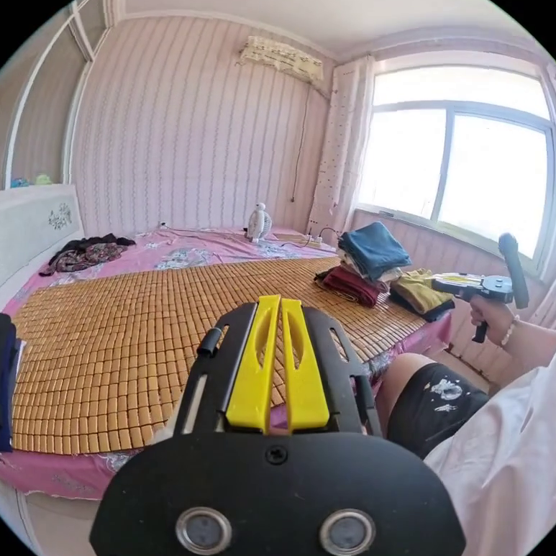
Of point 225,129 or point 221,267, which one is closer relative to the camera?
point 221,267

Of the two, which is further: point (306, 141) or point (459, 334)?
point (306, 141)

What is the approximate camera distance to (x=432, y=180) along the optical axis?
1.558 meters

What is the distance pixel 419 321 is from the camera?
2.624 ft

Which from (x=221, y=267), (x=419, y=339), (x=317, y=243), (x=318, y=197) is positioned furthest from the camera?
(x=318, y=197)

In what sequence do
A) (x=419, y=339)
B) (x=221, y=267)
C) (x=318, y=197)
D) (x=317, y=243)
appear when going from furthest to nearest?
(x=318, y=197), (x=317, y=243), (x=221, y=267), (x=419, y=339)

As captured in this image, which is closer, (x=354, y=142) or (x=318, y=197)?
(x=354, y=142)

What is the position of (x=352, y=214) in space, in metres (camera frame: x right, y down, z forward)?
(0.873, -0.758, 2.241)

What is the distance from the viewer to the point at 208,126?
1.786 meters

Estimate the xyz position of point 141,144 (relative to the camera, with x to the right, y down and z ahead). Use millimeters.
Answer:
(-1388, -1390, 1543)

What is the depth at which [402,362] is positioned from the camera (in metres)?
0.493

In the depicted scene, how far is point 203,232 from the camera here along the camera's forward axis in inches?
76.98

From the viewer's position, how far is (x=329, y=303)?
883mm

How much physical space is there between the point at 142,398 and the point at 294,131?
287.6 cm

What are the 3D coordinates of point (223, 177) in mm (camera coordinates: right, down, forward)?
(-619, -1146, 2113)

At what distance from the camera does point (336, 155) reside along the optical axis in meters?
2.235

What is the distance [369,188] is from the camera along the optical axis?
2.193 m

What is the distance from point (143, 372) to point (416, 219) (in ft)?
7.740

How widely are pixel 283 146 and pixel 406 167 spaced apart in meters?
1.470

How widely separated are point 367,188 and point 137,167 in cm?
258.8

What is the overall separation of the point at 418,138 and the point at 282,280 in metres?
2.206

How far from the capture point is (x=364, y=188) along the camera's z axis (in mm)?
2203

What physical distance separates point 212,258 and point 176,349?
836 mm
